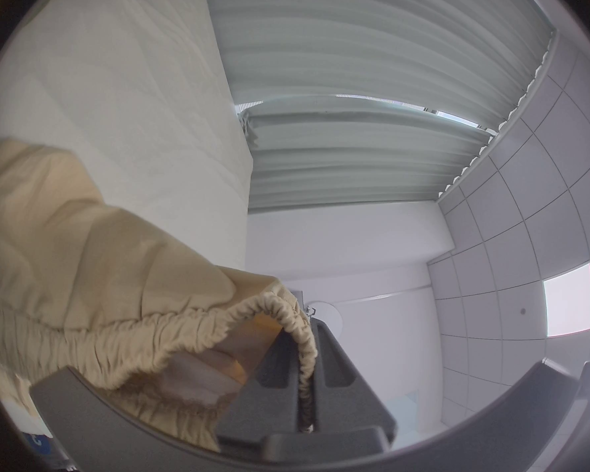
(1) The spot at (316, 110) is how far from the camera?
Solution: Around 1.04 metres
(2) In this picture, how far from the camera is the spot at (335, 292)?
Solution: Around 2.42 metres
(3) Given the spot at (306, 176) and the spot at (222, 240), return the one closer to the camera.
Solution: The spot at (222, 240)
